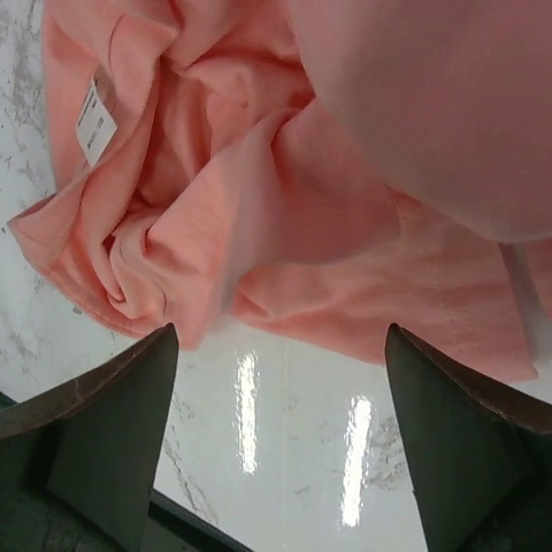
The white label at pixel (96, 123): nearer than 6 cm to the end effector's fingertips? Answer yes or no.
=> no
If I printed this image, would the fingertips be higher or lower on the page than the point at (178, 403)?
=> higher
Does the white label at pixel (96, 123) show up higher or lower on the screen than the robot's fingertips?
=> higher
